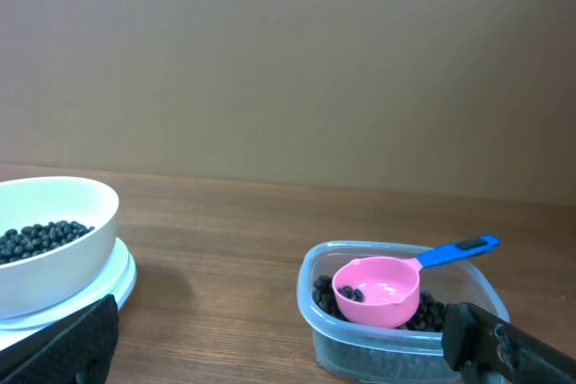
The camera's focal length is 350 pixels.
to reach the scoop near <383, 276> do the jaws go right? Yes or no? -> Yes.
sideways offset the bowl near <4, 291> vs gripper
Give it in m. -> From here, 0.207 m to the left.
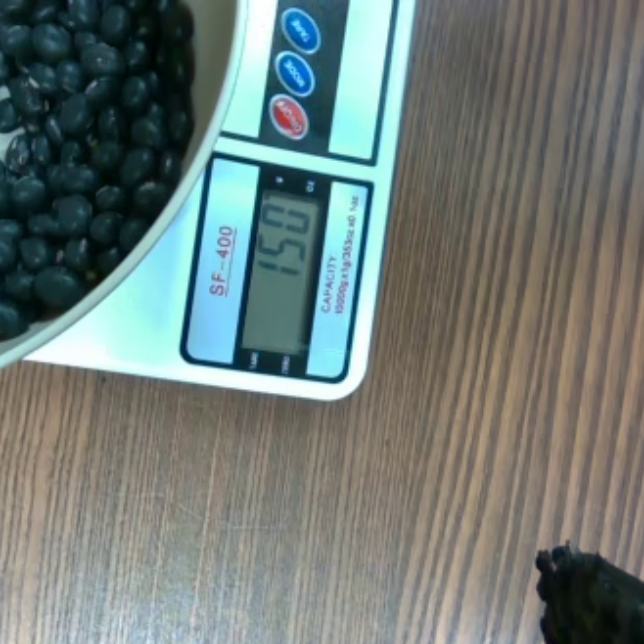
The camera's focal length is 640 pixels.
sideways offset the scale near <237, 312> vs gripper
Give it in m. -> From here, 0.008 m to the left.
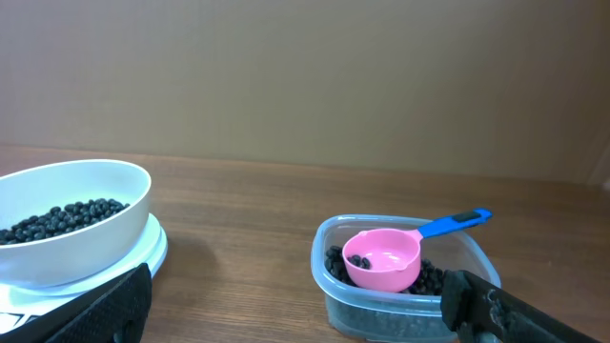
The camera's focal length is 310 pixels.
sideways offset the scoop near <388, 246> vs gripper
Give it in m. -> From here, 0.089 m to the right.
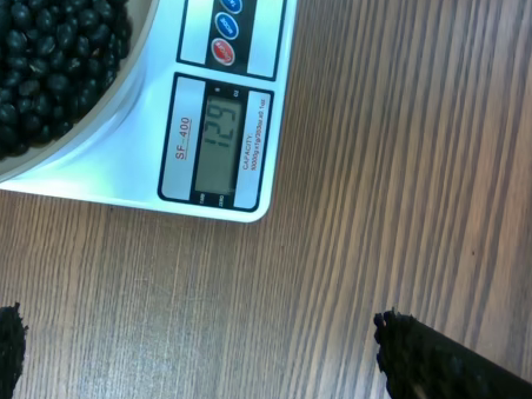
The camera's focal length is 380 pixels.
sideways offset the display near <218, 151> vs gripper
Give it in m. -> From here, 0.004 m to the right.
